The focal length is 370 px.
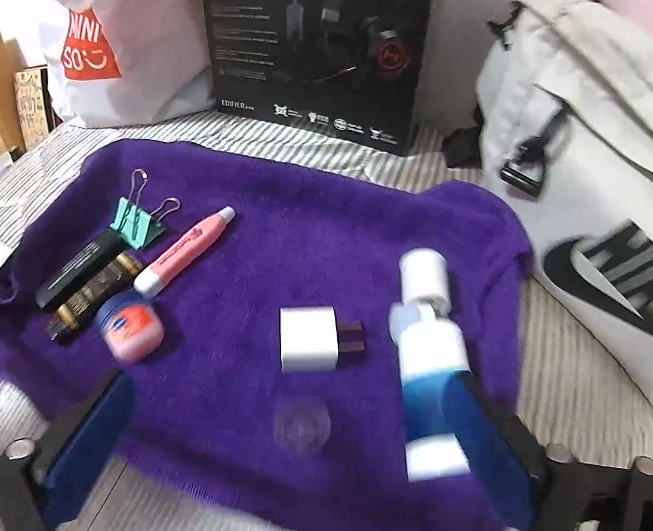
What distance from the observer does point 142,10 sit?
24.1cm

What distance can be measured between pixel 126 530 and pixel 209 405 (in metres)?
0.088

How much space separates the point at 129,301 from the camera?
0.192 m

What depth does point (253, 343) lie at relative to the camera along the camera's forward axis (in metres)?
0.205

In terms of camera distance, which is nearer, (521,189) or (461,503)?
(461,503)

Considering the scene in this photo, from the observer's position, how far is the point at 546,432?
0.181 metres

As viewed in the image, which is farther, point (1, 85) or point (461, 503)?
point (1, 85)

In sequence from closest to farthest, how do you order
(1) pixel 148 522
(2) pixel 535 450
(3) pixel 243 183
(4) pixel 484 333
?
(2) pixel 535 450, (1) pixel 148 522, (4) pixel 484 333, (3) pixel 243 183

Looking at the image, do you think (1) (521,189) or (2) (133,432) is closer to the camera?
(2) (133,432)

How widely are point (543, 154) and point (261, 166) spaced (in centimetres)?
19.6

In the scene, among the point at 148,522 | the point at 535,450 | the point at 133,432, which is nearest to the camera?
the point at 535,450

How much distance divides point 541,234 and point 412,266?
0.098 meters

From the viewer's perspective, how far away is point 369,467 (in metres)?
0.165

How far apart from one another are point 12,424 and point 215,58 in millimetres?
368

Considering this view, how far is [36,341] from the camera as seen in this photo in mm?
188

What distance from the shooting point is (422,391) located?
15.9cm

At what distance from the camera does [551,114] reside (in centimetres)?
18.6

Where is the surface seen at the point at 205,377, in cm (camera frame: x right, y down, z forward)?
(-6.7, 6.2, 19.0)

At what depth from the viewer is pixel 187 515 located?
0.145 meters

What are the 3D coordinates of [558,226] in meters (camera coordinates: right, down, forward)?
(0.154, -0.025, 0.206)

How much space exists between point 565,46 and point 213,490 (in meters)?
0.321

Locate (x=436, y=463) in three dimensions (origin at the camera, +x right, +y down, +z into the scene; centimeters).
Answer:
(4.9, 8.4, 13.6)

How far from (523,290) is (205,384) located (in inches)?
8.97
